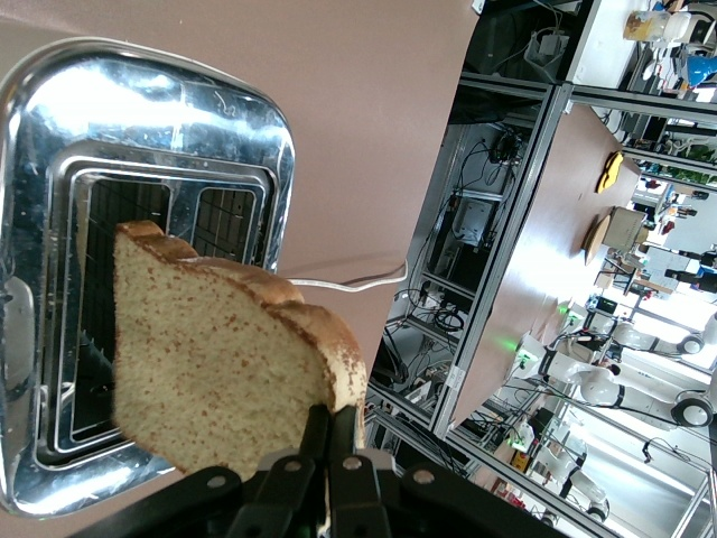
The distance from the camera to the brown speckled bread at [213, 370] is 19 cm.
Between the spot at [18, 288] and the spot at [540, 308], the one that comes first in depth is the spot at [18, 288].
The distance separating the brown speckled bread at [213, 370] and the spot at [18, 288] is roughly 8 cm.
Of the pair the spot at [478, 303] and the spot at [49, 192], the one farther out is the spot at [478, 303].
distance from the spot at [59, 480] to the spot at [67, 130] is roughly 18 cm
